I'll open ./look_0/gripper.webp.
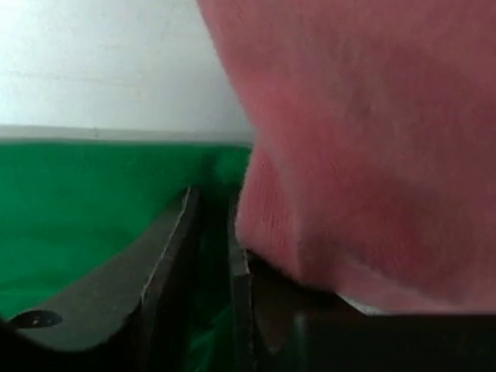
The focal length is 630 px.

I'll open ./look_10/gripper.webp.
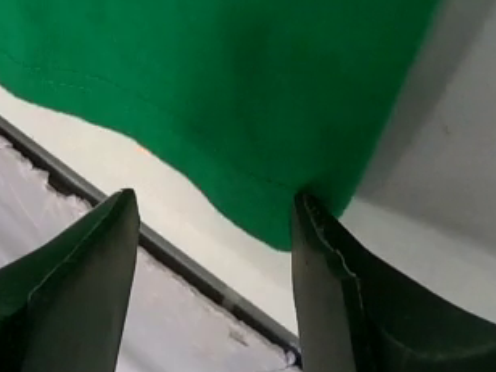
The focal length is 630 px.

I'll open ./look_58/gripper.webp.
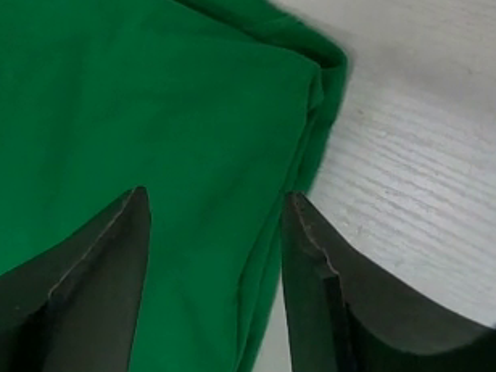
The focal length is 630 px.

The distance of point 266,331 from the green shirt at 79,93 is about 13.2 centimeters.
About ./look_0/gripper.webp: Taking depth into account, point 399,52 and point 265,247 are 4.7 centimeters apart.
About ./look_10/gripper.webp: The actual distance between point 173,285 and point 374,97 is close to 16.3 centimeters.
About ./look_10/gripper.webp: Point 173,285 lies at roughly 26.2 centimeters from the camera.
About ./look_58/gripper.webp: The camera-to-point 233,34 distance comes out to 23.2 centimeters.
